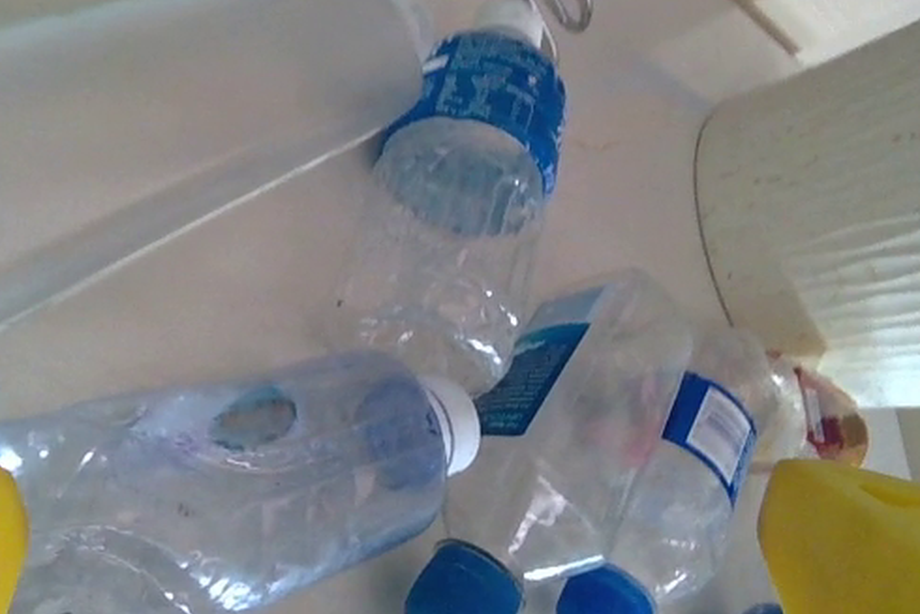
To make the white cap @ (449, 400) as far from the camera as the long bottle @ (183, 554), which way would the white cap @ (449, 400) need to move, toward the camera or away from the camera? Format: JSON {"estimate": "toward the camera"}
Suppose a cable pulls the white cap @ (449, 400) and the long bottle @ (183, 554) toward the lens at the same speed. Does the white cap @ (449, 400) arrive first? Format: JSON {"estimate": "no"}
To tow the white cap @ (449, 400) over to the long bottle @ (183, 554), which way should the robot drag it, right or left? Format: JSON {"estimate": "left"}
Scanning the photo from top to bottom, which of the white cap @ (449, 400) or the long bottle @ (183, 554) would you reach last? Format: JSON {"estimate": "the long bottle"}
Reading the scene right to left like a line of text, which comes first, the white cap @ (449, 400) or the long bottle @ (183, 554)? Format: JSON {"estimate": "the white cap"}
